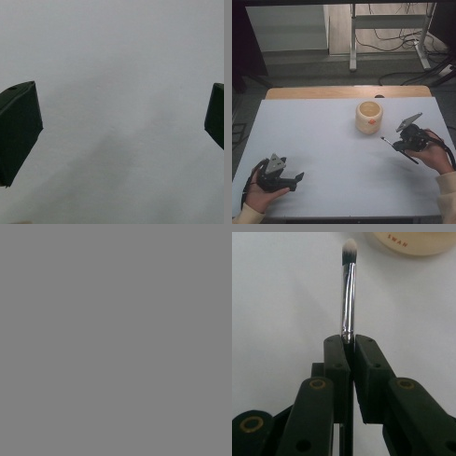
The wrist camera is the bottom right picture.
**Give the depth of pixel column 454, row 319 relative to the camera.
[A] 20.7 inches [B] 7.1 inches [C] 35.4 inches [D] 12.1 inches**
B

**Report the depth value at pixel column 250, row 322.
[A] 6.6 inches [B] 4.7 inches [C] 13.3 inches [D] 9.4 inches**
A

**Which is closer to the camera if you compare pixel column 380, row 312 and pixel column 372, row 352?
[A] pixel column 372, row 352 [B] pixel column 380, row 312**
A

**I'd like the distance from the camera to pixel column 449, row 270.
[A] 3.5 inches [B] 15.9 inches [C] 7.4 inches**
C

**How far is it from pixel column 295, row 327 over to pixel column 380, row 312?
[A] 5.9 inches [B] 2.9 inches**
B

**So how far away from us is pixel column 428, row 432 in this picture?
[A] 1.0 inches [B] 2.0 inches [C] 4.3 inches**
B

